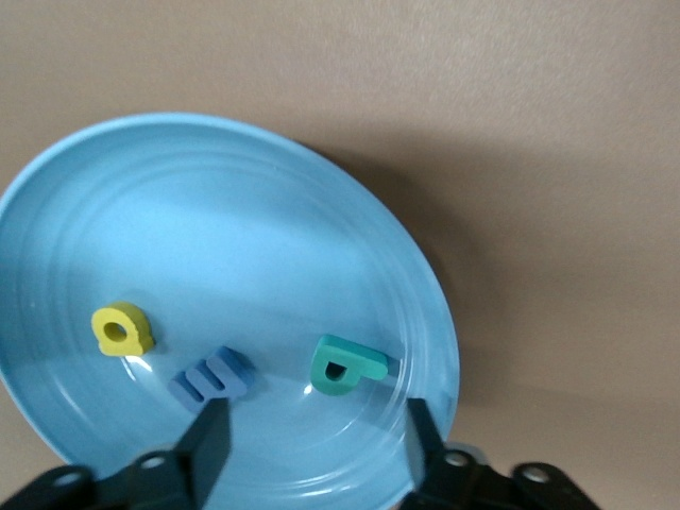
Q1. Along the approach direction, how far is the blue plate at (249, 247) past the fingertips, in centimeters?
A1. 1.1

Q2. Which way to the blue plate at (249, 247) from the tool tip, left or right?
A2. left

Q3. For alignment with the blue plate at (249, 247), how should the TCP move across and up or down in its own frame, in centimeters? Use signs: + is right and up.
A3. -2.8, 6.7

